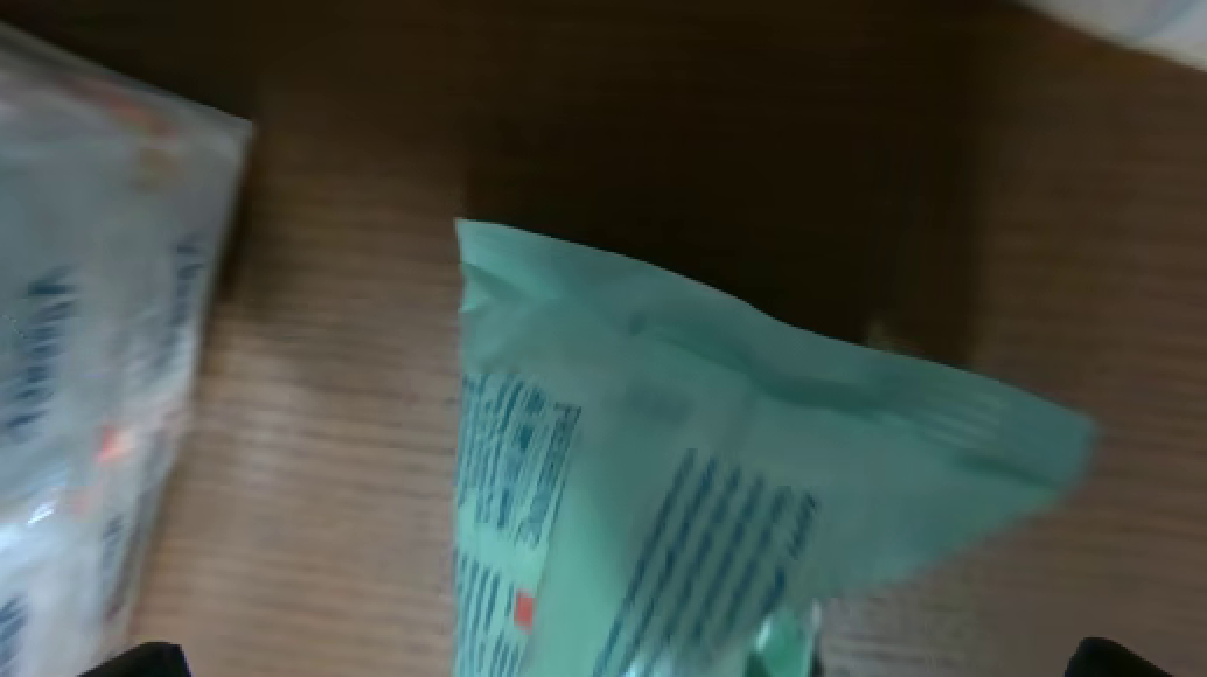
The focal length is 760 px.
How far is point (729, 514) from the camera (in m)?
0.094
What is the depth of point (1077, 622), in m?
0.137
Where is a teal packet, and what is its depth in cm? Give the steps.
Location: (724, 465)
Edge pixels: (456, 530), (979, 538)
Apparent span = sqrt((979 - 456)**2 + (538 - 530)**2) = 523 px
True span ~ 7.1 cm
Distance from the camera = focal length * true span / apparent span = 760 * 7.1 / 523 = 10.3 cm
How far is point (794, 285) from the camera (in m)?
0.119
